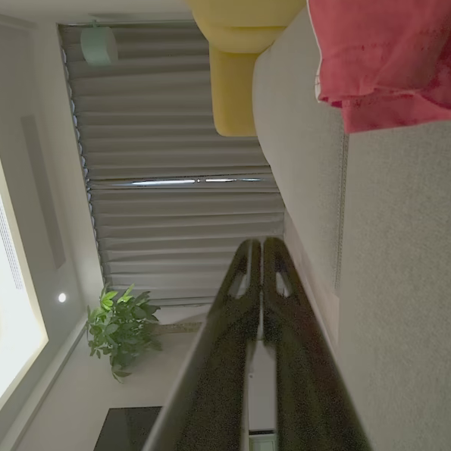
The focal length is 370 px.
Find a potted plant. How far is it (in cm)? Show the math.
Location: (121, 321)
Opposite edges: (91, 354), (150, 304)
Size in the image = √((150 - 91)² + (354 - 304)²) = 77 px
True size ≈ 66.7 cm
Depth = focal length · true size / size in the image = 370 · 66.7 / 77 = 320.5 cm
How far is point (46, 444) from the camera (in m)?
2.614
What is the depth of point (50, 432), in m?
2.704
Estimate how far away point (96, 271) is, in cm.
397.1
